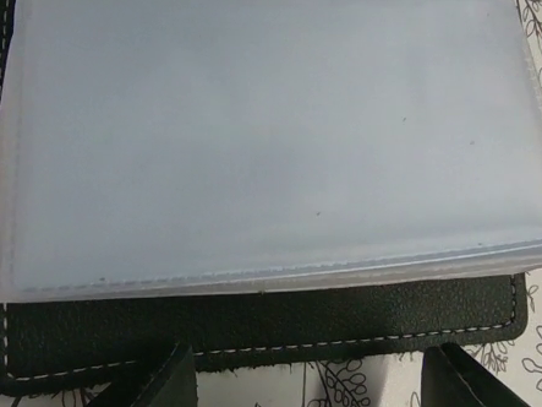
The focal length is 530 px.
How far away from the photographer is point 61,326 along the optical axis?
0.093m

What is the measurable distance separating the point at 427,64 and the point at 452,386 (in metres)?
0.057

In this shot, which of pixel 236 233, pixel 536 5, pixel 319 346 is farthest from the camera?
pixel 536 5

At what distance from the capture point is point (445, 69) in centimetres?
9.8

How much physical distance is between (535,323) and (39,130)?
0.109 meters

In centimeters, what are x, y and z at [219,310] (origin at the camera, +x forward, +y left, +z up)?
(9.8, 0.9, -1.9)

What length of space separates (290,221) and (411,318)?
0.128ft

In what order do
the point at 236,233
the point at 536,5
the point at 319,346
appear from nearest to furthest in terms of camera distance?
the point at 236,233 → the point at 319,346 → the point at 536,5

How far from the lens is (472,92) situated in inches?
3.83

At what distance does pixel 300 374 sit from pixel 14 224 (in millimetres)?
59

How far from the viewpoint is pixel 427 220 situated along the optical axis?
86 mm

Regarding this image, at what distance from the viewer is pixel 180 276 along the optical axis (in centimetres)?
7.9

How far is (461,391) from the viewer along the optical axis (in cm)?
7.2

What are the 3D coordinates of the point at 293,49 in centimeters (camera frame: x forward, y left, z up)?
(9.4, -0.4, 2.8)

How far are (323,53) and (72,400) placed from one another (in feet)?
0.251

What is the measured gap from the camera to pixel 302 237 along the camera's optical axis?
0.083m

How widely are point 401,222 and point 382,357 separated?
0.037 m

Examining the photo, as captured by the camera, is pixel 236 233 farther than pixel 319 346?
No

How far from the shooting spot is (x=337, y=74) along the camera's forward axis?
0.308 ft

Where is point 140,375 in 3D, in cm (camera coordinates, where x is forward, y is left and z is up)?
(8.0, 1.9, -2.5)

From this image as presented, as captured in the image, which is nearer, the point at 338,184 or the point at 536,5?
the point at 338,184

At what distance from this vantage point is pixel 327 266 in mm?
82

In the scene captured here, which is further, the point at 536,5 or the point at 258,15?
the point at 536,5
